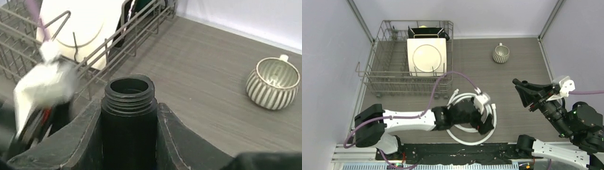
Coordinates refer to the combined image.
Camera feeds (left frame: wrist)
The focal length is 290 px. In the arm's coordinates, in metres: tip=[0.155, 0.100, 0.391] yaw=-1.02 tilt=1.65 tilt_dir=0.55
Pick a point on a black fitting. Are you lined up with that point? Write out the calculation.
Black fitting: at (128, 149)
Where the gripper would land if it went straight down: (128, 109)
Gap right in the image ~ 0.001 m
Gap up in the image ~ -0.030 m
Image right, in the arm's axes = (cos(yaw), sin(yaw)) = (cos(-1.02), sin(-1.02)) = (0.523, -0.852)
Image up, in the arm's axes = (-sin(yaw), cos(yaw)) = (0.852, 0.523)
Move = gap right * image right + gap up * image up = 0.001 * (0.523, -0.852) + (-0.030) * (0.852, 0.523) = (-0.025, -0.017) m
Goal = tip + move = (0.155, 0.100) + (-0.025, -0.017) = (0.130, 0.083) m
Distance to move = sqrt((-0.025)**2 + (-0.017)**2) = 0.030 m
Lined up (within 0.02 m)? 0.030 >= 0.02, so no
